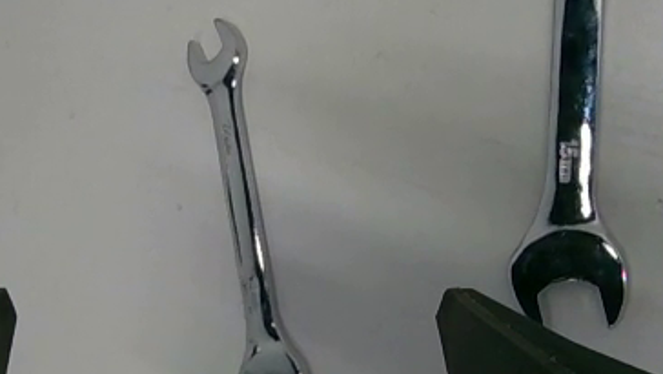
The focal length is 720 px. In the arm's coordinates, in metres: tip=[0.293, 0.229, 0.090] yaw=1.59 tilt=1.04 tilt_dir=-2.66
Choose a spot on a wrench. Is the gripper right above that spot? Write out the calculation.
Wrench: at (565, 245)
Going straight down, the gripper lands at: (420, 275)
Offset right in the image ≈ 0.044 m
Offset up in the image ≈ 0.010 m
Image right, in the arm's axes = (cos(yaw), sin(yaw)) = (cos(1.59), sin(1.59)) = (-0.019, 1.000)
Image up, in the arm's axes = (-sin(yaw), cos(yaw)) = (-1.000, -0.019)
Move = offset right × image right + offset up × image up = 0.044 × (-0.019, 1.000) + 0.010 × (-1.000, -0.019) = (-0.011, 0.044) m
Target = tip + move = (0.293, 0.229) + (-0.011, 0.044) = (0.282, 0.273) m
Length of the move = √((-0.011)² + 0.044²) = 0.045 m
Lined up (within 0.02 m)? 0.045 ≥ 0.02, so no
